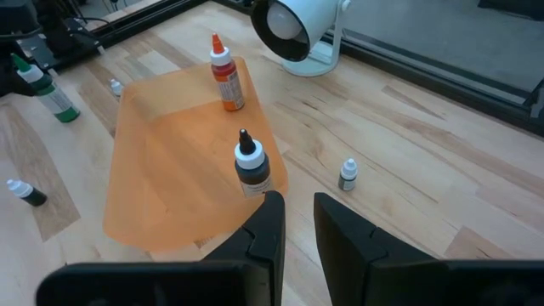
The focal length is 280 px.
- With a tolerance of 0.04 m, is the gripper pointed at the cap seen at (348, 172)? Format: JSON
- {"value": false}
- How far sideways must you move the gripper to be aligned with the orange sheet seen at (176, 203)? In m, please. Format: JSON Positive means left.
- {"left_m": 0.135}
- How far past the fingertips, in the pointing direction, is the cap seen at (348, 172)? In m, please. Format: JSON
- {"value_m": 0.191}
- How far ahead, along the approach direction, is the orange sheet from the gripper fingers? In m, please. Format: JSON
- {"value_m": 0.212}
